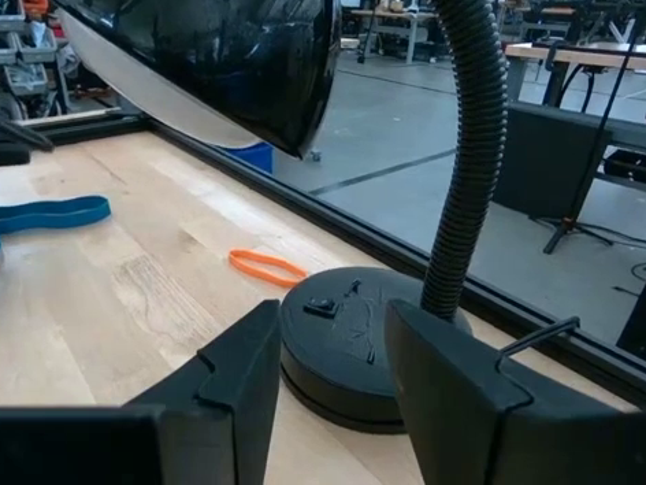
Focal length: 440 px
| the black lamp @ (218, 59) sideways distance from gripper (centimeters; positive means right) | -3 |
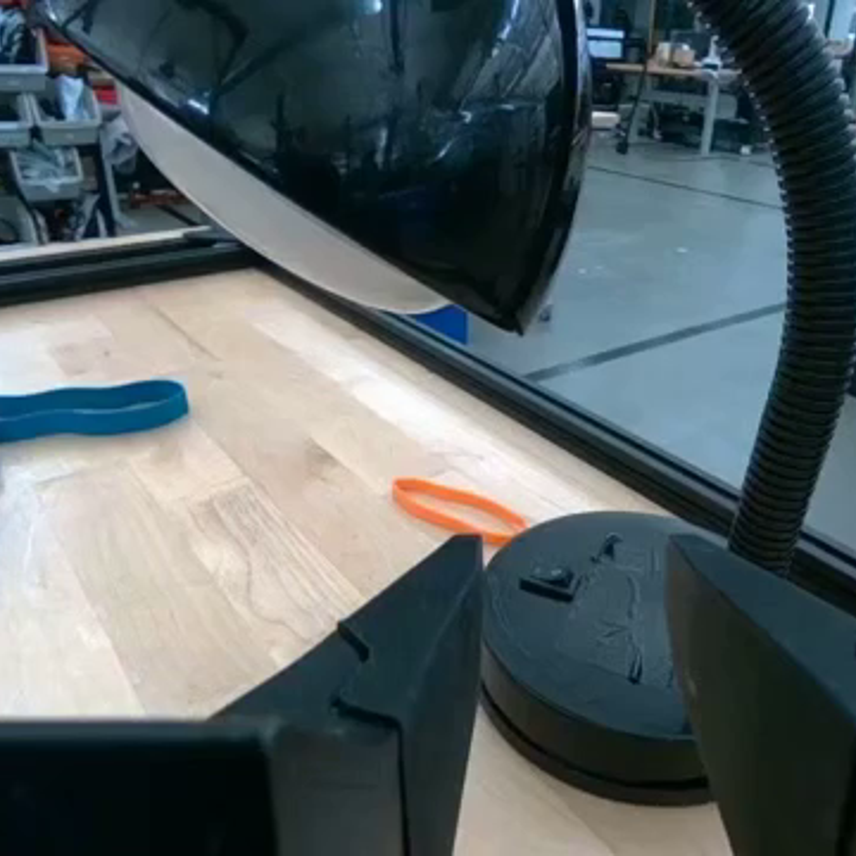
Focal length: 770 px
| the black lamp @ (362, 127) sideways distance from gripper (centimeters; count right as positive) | -4 |
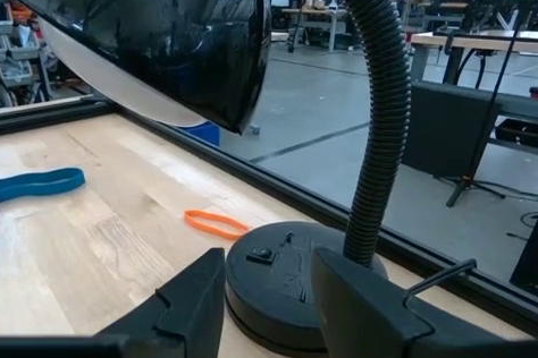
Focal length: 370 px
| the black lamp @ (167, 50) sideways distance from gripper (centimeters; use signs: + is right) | -4 |
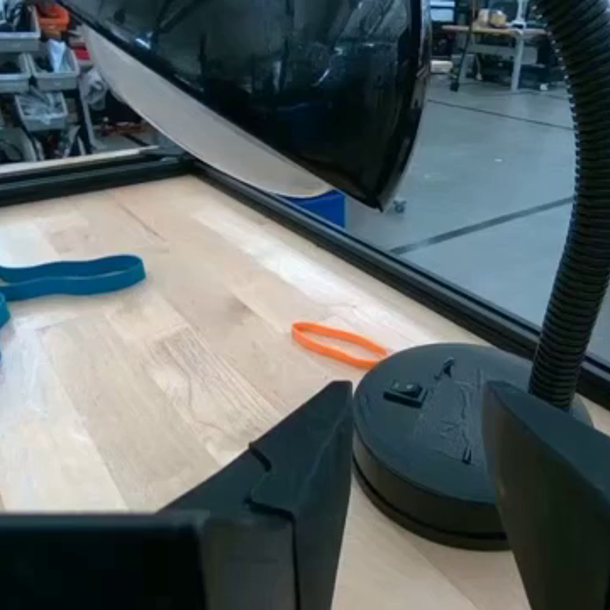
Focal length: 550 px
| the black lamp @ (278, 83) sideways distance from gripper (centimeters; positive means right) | -3 |
